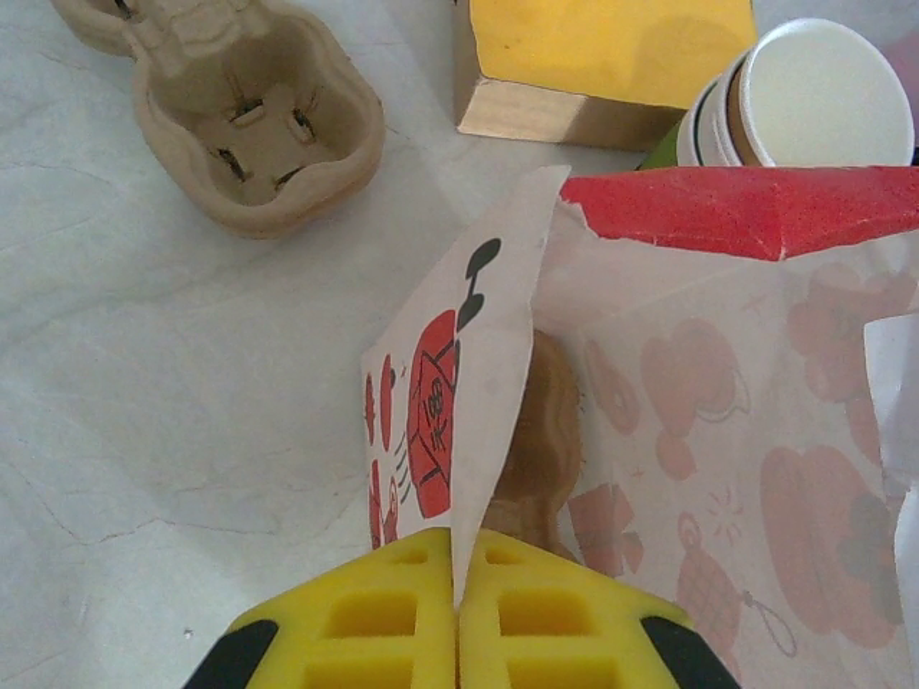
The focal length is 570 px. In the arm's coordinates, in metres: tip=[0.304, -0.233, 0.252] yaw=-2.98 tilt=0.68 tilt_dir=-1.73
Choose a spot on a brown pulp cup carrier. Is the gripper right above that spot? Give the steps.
Brown pulp cup carrier: at (256, 111)
Going straight down, the gripper lands at: (350, 485)
Offset right in the picture ≈ -0.059 m
Offset up in the picture ≈ 0.202 m
Picture right, in the arm's axes = (cos(yaw), sin(yaw)) = (cos(-2.98), sin(-2.98)) = (-0.987, -0.161)
Picture up, in the arm's axes = (-sin(yaw), cos(yaw)) = (0.161, -0.987)
Move = offset right × picture right + offset up × picture up = -0.059 × (-0.987, -0.161) + 0.202 × (0.161, -0.987) = (0.091, -0.190) m
Target = tip + move = (0.304, -0.233) + (0.091, -0.190) = (0.395, -0.423) m
Length of the move = √(0.091² + (-0.190)²) = 0.211 m
Lined up (within 0.02 m)? 0.211 ≥ 0.02, so no
